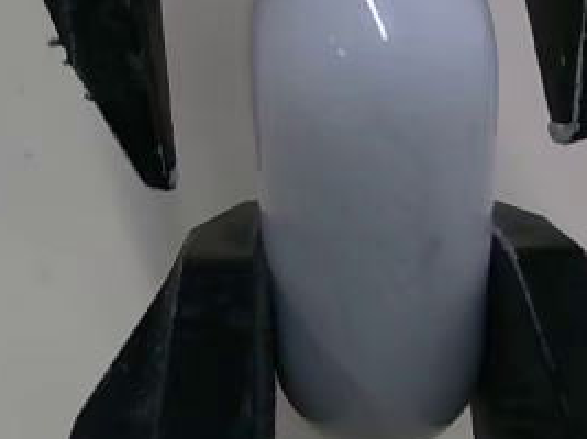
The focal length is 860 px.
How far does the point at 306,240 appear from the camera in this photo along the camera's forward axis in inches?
2.91

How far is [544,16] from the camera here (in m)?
0.105

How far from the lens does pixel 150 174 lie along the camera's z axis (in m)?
0.099

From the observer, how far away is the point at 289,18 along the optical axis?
70mm

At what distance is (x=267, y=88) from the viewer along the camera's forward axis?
0.238 feet

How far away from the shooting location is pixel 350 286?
7.4cm

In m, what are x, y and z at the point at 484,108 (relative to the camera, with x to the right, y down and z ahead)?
(0.016, -0.009, 0.072)

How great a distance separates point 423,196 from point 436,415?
0.073ft

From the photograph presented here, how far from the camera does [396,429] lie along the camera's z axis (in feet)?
0.263

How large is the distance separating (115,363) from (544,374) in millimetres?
34

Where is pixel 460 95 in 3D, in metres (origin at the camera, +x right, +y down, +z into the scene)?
(0.014, -0.010, 0.069)

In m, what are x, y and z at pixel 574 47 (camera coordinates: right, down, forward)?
(0.033, -0.020, 0.098)

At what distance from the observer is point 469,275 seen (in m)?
0.076

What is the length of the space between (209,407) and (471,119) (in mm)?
31

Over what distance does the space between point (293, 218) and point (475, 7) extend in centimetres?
2.4

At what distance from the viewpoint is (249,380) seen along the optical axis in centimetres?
6.5

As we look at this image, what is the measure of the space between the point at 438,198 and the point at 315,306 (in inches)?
0.57
